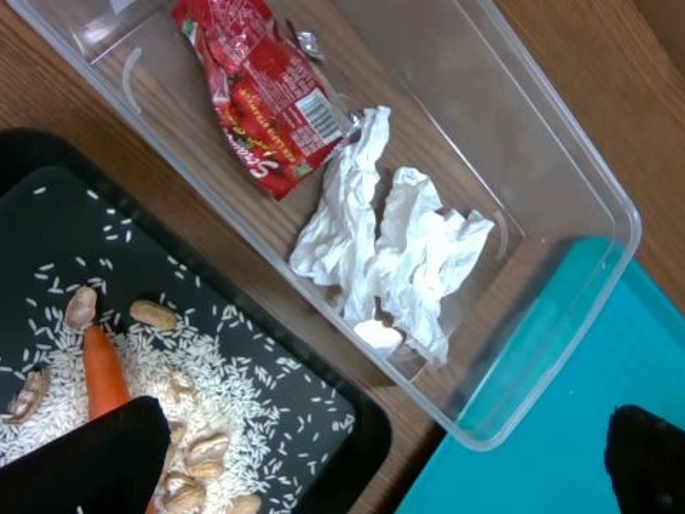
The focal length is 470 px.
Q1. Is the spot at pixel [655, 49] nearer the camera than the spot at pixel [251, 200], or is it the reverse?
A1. the spot at pixel [251, 200]

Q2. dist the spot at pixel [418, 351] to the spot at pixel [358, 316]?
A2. 54 mm

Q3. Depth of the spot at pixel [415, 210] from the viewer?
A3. 310 mm

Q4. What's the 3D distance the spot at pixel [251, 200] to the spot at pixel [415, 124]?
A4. 134 mm

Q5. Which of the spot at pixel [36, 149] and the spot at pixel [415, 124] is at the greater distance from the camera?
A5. the spot at pixel [415, 124]

